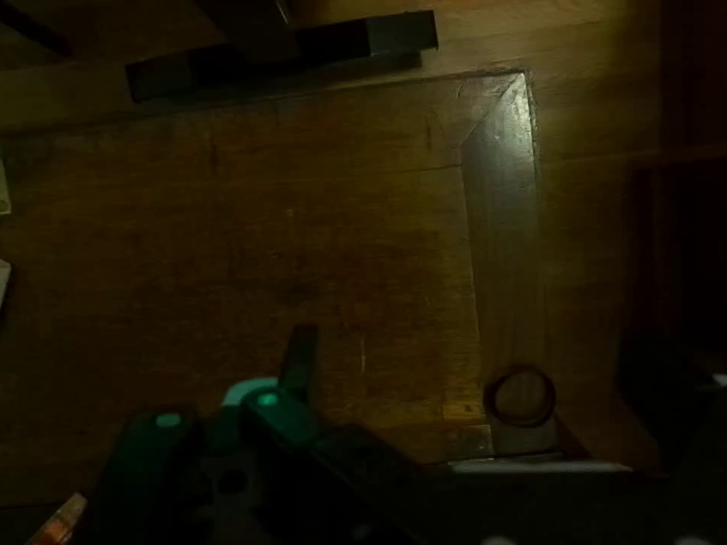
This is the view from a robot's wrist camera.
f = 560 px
Determine the distance from the spot at (201, 350) to the spot at (207, 142). Measure in millimeters.
182
Check: the spot at (201, 350) nearer than 250 millimeters to camera? Reply YES or NO.
NO.
From this vantage point, how far off is the spot at (124, 396) (millimeters)?
496
I'd like the distance from the camera to the spot at (316, 108). Measure in millimeters.
475
Please give distance of the spot at (316, 108) from the spot at (124, 396). Measure in millimeters.
305
